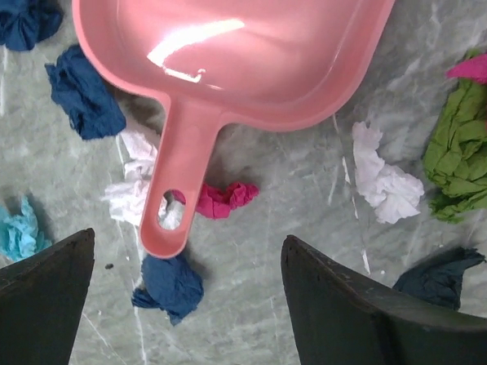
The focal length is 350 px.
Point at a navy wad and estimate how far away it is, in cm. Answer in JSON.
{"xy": [171, 286], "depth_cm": 23.4}
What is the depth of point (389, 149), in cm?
19.2
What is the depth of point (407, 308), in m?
0.07
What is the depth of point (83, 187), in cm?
23.7
